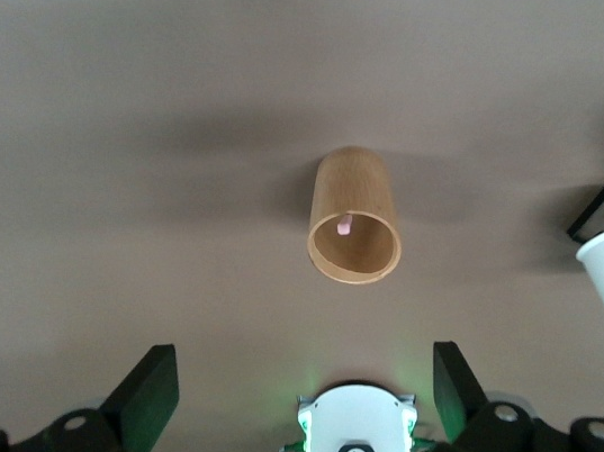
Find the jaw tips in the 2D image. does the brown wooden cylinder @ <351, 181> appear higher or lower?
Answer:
Higher
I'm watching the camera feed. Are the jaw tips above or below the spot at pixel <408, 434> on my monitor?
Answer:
Above
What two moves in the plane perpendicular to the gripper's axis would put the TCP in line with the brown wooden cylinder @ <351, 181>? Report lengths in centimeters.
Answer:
Right 2.8 centimeters / up 3.8 centimeters
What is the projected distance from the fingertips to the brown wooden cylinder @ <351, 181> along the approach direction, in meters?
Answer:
0.252 meters
